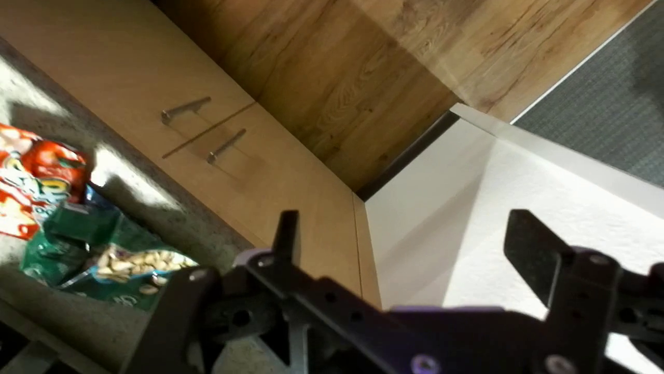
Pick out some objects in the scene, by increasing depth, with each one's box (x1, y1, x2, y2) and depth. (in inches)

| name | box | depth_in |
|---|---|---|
| red snack bag | [0, 124, 87, 239] | 15.5 |
| green snack bag | [21, 203, 197, 310] | 15.8 |
| wooden cabinet | [0, 0, 376, 297] | 26.3 |
| dark gray carpet | [514, 0, 664, 186] | 48.0 |

